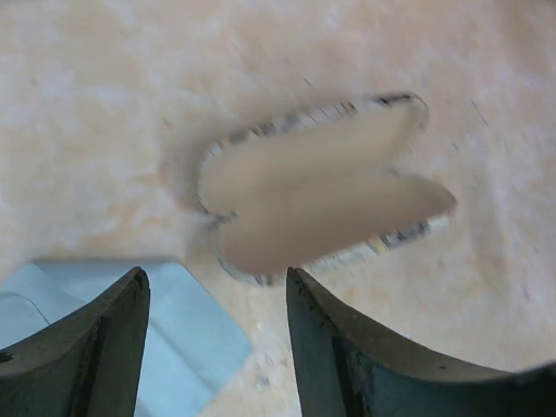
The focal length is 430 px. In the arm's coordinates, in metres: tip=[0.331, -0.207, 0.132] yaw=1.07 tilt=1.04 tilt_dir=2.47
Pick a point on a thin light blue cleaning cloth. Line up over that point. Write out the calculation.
Thin light blue cleaning cloth: pixel (196, 346)
Where the gripper would land: (170, 282)
Offset right in the picture ≈ 0.017 m
Offset up in the picture ≈ -0.040 m
Picture right, in the arm's axes = (cos(yaw), sin(yaw)) = (cos(1.07), sin(1.07)) = (0.480, 0.877)
Picture up, in the arm's axes = (-sin(yaw), cos(yaw)) = (-0.877, 0.480)
Move = offset right × picture right + offset up × picture up = 0.017 × (0.480, 0.877) + (-0.040) × (-0.877, 0.480) = (0.043, -0.004) m
Target = tip + move = (0.331, -0.207) + (0.043, -0.004) = (0.374, -0.211) m
Distance to move = √(0.043² + (-0.004)²) = 0.043 m
Lined up before moving (within 0.02 m)? 0.043 ≥ 0.02, so no
